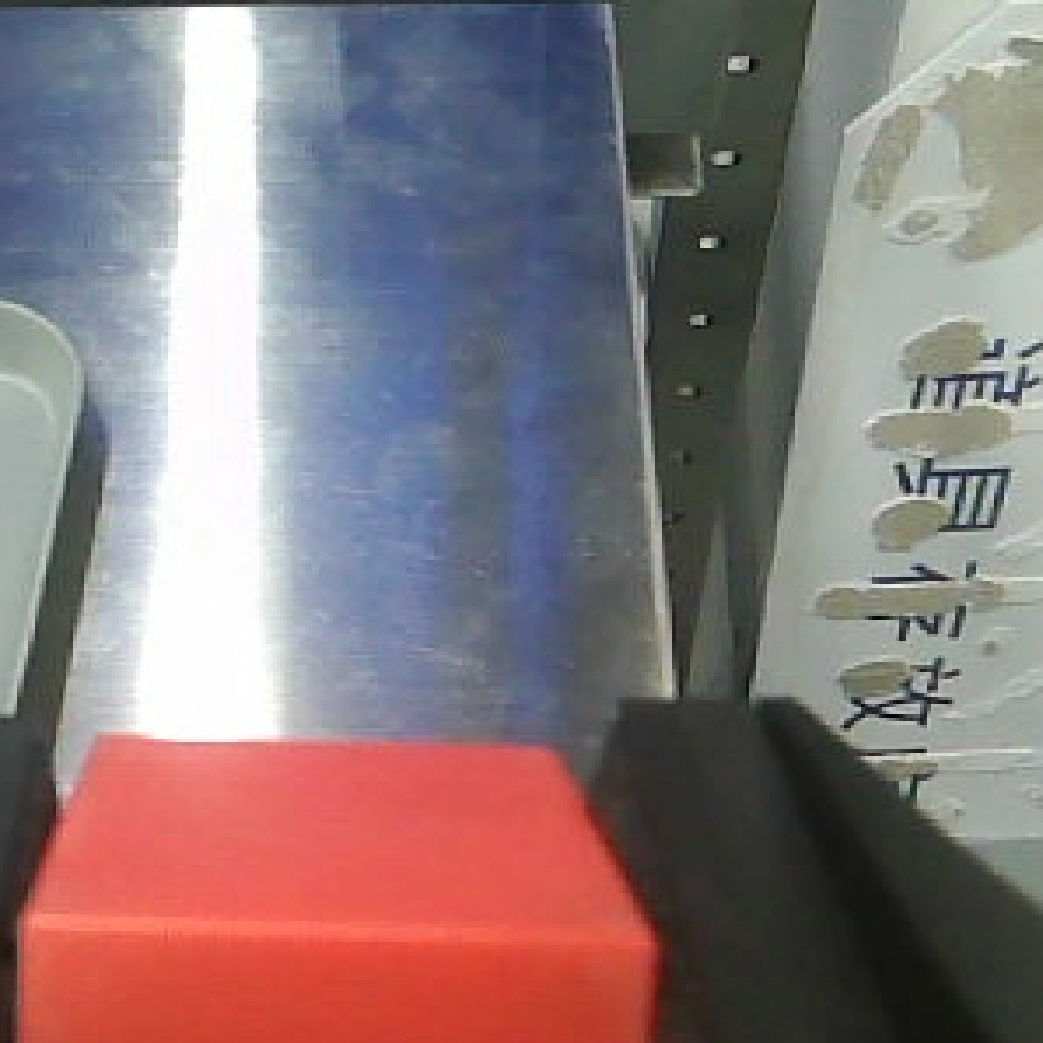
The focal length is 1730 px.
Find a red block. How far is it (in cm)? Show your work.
Position in the image: (341, 978)
Endpoints: (22, 997), (652, 997)
Span in the image = 652 - 22 = 630 px
Physical span: about 3.1 cm
Depth = focal length * physical span / span in the image = 1730 * 3.1 / 630 = 8.5 cm
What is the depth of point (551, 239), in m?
0.430
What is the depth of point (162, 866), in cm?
9.1
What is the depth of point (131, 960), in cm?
8.4
